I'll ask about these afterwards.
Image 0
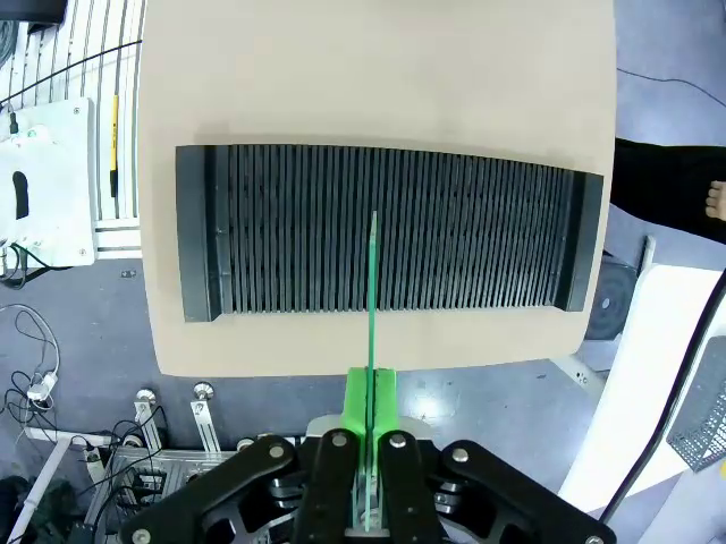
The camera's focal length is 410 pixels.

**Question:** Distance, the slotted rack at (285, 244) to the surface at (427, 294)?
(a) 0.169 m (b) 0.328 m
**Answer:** a

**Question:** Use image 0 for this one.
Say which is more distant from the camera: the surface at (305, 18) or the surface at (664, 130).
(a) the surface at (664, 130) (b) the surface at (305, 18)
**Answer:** a

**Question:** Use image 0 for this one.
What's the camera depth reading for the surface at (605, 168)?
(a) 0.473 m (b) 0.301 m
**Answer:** a

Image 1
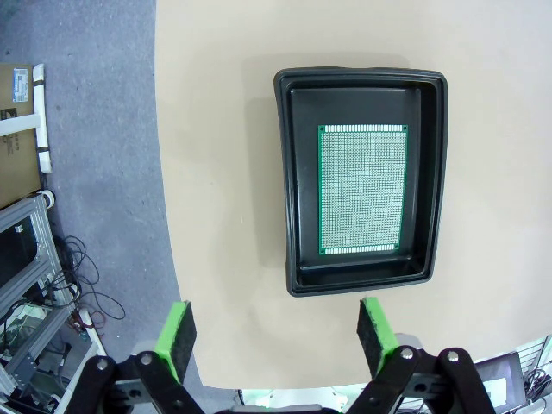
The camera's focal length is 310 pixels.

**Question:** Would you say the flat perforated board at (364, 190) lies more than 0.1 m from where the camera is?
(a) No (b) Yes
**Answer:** b

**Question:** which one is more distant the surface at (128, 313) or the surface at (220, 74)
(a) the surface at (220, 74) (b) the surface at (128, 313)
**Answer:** b

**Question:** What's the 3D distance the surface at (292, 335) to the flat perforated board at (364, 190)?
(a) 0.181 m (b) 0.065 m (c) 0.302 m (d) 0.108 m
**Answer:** a

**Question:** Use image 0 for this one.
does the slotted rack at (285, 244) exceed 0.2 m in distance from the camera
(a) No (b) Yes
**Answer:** b

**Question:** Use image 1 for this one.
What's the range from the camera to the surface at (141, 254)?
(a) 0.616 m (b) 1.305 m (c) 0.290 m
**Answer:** b

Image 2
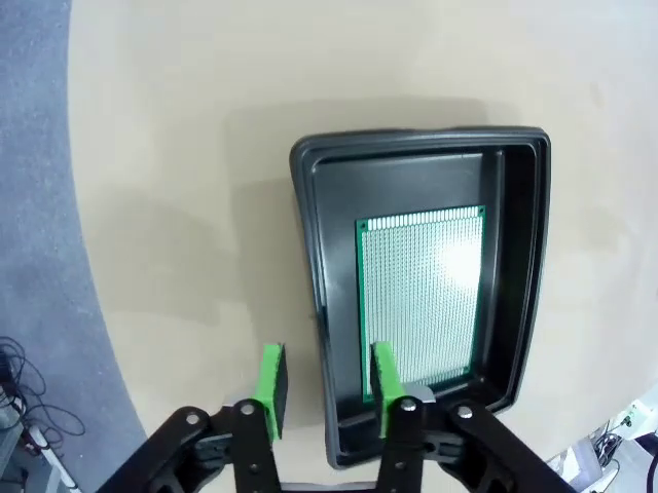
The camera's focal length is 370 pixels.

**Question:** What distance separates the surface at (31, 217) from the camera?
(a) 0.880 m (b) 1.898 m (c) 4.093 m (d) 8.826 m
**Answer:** a

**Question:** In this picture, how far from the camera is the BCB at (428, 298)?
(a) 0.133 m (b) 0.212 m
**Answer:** b

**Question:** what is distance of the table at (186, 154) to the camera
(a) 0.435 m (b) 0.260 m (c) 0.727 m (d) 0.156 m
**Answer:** d

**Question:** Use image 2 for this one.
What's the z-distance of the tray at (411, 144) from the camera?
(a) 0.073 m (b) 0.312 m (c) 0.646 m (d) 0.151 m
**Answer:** d

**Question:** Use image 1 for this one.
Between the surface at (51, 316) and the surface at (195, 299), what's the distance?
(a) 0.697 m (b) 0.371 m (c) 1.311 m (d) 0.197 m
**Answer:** c

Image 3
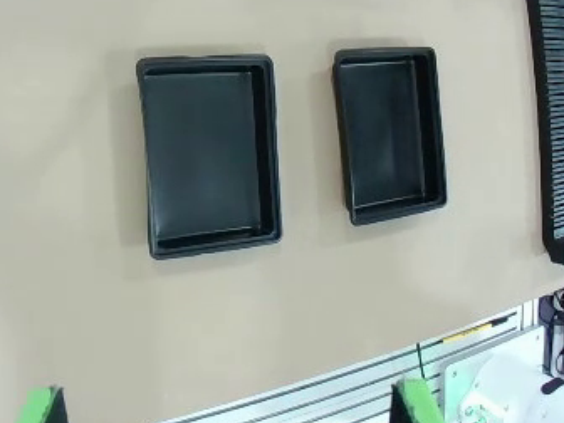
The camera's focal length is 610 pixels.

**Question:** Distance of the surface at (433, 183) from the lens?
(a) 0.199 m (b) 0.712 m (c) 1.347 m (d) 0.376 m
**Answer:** b

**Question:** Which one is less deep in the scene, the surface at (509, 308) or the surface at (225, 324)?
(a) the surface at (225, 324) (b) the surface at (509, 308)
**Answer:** a

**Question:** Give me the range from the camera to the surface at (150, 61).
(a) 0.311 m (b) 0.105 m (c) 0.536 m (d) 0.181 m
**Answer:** c

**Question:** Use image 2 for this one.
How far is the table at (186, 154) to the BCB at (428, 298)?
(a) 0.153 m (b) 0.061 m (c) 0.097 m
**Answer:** a

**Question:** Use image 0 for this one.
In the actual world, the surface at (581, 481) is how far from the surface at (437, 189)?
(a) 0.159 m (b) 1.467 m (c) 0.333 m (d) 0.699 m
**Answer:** d

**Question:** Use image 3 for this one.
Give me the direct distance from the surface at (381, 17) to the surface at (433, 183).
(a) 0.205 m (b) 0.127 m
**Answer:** a

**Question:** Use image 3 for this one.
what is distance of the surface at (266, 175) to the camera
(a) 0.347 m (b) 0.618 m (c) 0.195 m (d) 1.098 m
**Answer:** b

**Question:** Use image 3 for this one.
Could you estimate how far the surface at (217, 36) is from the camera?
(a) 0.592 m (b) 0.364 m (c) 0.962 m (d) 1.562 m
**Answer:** a

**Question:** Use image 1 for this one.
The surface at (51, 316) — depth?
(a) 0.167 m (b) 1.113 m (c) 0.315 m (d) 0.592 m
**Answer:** b

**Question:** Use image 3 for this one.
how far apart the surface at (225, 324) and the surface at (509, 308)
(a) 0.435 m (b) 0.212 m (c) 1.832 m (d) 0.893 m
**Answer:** a

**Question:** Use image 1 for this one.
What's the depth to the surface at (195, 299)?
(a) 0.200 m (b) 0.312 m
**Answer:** b

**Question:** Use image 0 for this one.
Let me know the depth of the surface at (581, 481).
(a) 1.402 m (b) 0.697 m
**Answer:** b

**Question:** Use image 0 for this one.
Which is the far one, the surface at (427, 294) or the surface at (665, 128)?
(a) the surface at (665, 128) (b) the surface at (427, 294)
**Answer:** a

